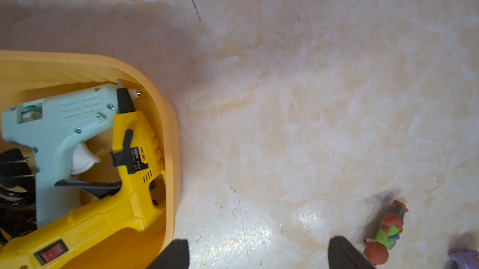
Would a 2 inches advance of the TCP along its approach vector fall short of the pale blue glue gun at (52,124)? yes
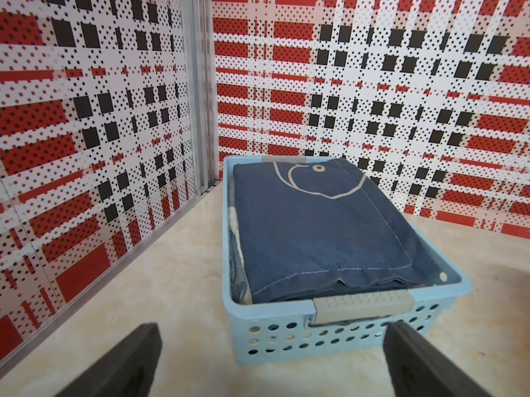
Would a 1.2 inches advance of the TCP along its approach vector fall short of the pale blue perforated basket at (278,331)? yes
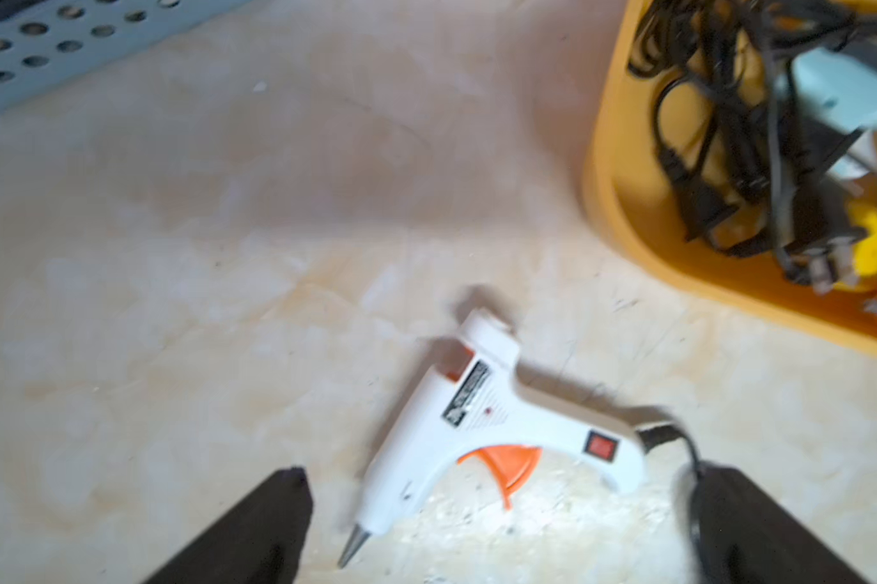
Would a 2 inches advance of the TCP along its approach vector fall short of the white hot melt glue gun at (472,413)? yes
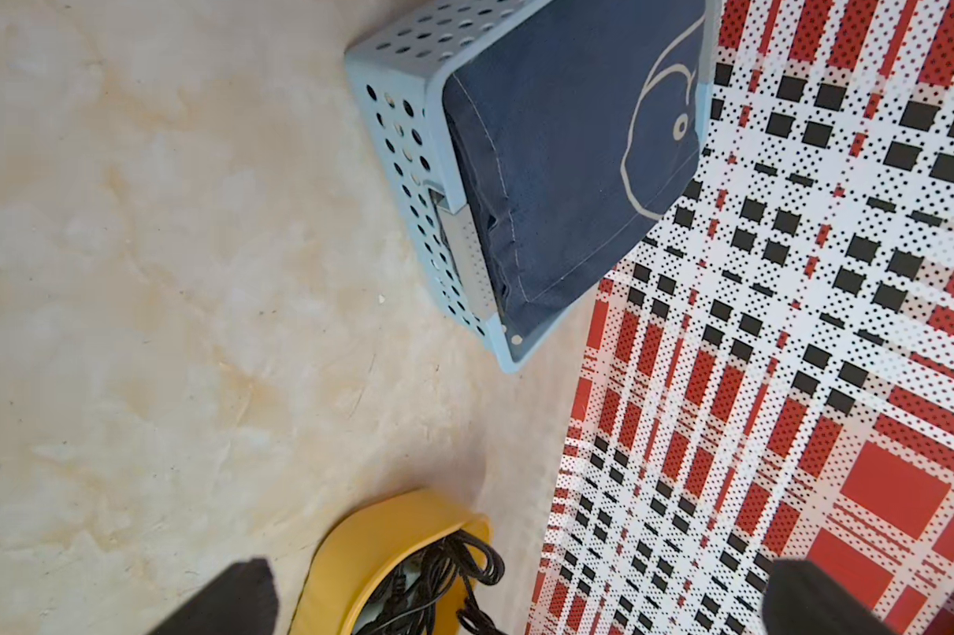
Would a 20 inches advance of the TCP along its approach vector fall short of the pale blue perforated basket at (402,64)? no
